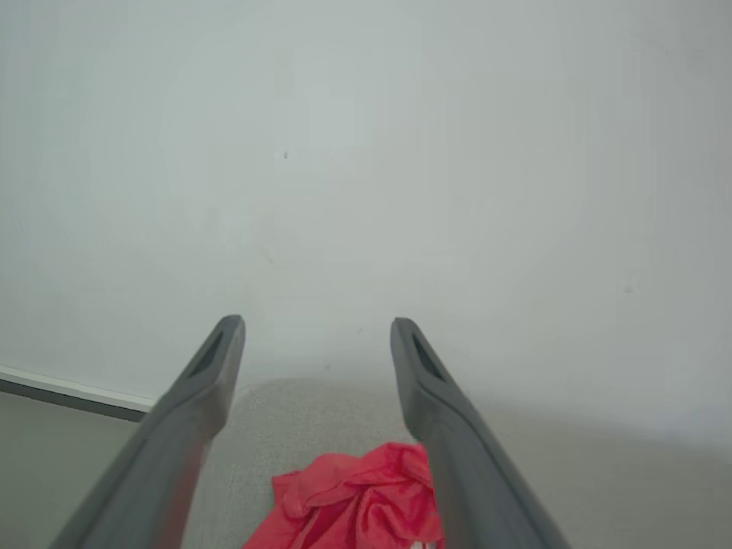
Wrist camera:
Give me the depth of the grey seat at pixel x=597, y=489.
A) 83.1 cm B) 42.7 cm
Answer: B
Please verify whether the lens is less than 24 cm from the surface at x=361, y=97.
A) Yes B) No
Answer: B
Quick one: depth of the surface at x=509, y=171?
A) 89.2 cm B) 44.9 cm
Answer: B
Camera distance of the white wall at pixel x=324, y=152?
A) 78.3 cm B) 140.6 cm C) 43.6 cm D) 252.5 cm
Answer: C
What depth would a depth sensor at the camera report for the surface at x=248, y=229?
A) 46.4 cm B) 93.7 cm
Answer: A
Let me know the depth of the surface at x=62, y=87.
A) 11.5 cm B) 17.4 cm C) 26.3 cm D) 39.6 cm
Answer: D
Can you measure the white wall at pixel x=324, y=152 to the grey seat at pixel x=597, y=489?
A) 49.8 cm B) 83.0 cm C) 29.8 cm D) 138.5 cm
Answer: A
Length of the straight line joining the surface at x=248, y=229 and the surface at x=425, y=68?
A) 13.7 cm B) 26.9 cm
Answer: B
